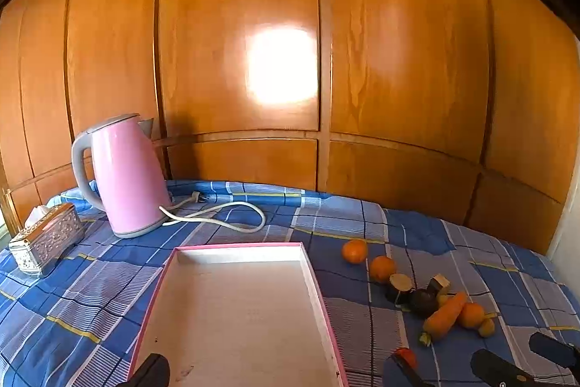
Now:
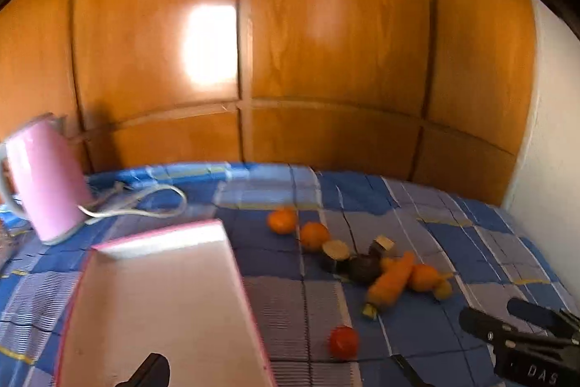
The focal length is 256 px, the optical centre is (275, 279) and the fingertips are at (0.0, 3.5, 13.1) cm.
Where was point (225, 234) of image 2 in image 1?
[305, 256]
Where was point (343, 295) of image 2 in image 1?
[403, 323]
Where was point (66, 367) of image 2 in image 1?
[141, 352]
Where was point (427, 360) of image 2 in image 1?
[467, 386]
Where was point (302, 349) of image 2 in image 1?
[366, 364]
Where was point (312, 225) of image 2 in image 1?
[381, 258]
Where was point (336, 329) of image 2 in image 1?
[396, 351]
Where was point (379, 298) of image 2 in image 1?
[433, 328]
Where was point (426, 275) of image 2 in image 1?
[473, 313]
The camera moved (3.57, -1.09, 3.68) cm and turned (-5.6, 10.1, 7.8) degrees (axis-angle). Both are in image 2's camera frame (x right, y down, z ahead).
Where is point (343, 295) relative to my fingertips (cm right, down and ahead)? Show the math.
Same point in image 1: (403, 323)
Lens distortion: too large to triangulate
Depth by eye ≈ 27.9 cm
Right of the camera ≈ 7.6 cm
Down from the camera ≈ 1.8 cm
Offset = (right, down, depth) - fingertips = (7.6, 1.8, 27.9) - (0.0, 3.5, 13.1) = (7.6, -1.7, 14.8) cm
Would closing now pinch that exact spot? no
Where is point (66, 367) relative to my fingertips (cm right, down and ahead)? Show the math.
Same point in image 1: (141, 352)
Lens distortion: too large to triangulate
Depth by eye ≈ 16.7 cm
Right of the camera ≈ -19.5 cm
Down from the camera ≈ 8.2 cm
Offset = (right, down, depth) - fingertips = (-19.5, 8.2, 16.7) - (0.0, 3.5, 13.1) = (-19.5, 4.7, 3.6) cm
Would closing now pinch that exact spot? no
